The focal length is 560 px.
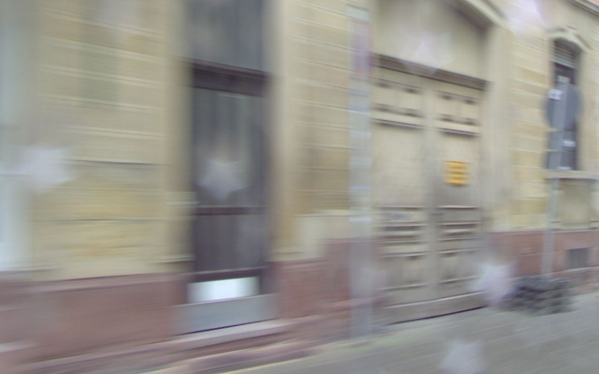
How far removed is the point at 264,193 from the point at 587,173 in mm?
5625

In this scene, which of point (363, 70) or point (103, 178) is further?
point (363, 70)

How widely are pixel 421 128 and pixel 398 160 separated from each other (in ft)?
1.82

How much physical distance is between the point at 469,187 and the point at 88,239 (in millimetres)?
4813

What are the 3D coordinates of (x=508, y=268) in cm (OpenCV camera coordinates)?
(275, 104, 715)

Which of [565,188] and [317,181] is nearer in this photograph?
[317,181]

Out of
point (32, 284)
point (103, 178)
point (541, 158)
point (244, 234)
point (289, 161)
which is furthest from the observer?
point (541, 158)

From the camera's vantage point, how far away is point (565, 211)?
8232mm

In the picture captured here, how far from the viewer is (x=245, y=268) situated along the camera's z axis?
207 inches

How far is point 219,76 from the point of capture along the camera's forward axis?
204 inches

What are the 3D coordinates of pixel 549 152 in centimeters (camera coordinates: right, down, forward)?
(333, -45, 721)

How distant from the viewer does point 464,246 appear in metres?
7.09

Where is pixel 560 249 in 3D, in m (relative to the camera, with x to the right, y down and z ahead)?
(3.85, 0.88, 7.94)

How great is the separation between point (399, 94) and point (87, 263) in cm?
388

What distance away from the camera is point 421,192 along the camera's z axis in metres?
6.69

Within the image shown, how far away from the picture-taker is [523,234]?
24.3 feet

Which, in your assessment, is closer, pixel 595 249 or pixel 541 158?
pixel 541 158

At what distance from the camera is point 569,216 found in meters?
8.25

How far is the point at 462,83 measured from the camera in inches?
285

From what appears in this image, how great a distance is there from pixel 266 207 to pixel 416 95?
2.51 meters

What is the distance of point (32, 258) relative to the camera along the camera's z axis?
4110 mm

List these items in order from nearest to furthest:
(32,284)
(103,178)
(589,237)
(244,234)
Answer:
(32,284), (103,178), (244,234), (589,237)

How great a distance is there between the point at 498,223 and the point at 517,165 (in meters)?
0.85
